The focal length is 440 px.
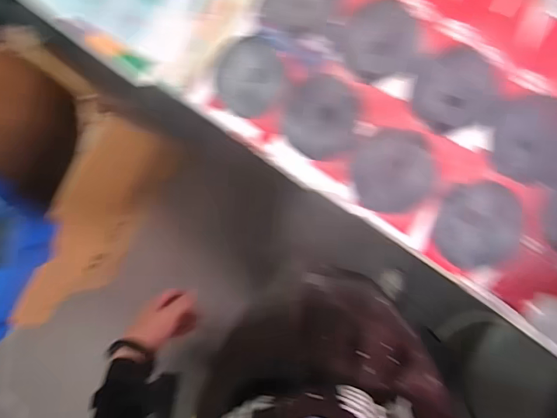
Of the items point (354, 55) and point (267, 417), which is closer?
point (267, 417)

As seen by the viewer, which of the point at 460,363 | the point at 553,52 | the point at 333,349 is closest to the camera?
the point at 333,349

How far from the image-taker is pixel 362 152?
0.769 m

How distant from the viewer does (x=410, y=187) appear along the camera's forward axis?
76.4 cm

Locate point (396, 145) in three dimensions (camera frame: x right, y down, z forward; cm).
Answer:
(20.5, -11.1, 75.9)

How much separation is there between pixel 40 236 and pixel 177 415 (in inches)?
24.15

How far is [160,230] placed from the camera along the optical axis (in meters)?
2.059

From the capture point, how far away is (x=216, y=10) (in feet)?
2.719

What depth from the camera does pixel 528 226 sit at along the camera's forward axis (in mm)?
742

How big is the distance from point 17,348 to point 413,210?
181.4 centimetres

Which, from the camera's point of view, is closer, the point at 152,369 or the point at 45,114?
the point at 152,369

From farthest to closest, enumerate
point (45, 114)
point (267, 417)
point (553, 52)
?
1. point (45, 114)
2. point (553, 52)
3. point (267, 417)

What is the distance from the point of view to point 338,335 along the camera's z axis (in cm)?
51.3

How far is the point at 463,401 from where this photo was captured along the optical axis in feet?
4.850

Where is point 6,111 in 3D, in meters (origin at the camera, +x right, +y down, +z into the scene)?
(-0.775, -0.277, 1.244)

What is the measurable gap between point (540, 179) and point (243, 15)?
1.973 ft

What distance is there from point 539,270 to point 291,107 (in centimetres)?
50.2

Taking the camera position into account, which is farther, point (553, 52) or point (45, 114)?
point (45, 114)

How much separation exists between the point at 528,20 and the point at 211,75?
0.561 meters

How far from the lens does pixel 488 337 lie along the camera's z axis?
1434mm

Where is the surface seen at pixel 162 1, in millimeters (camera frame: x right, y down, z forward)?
(-225, -404, 848)

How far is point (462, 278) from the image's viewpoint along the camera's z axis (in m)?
0.739

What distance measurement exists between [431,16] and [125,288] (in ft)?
5.693
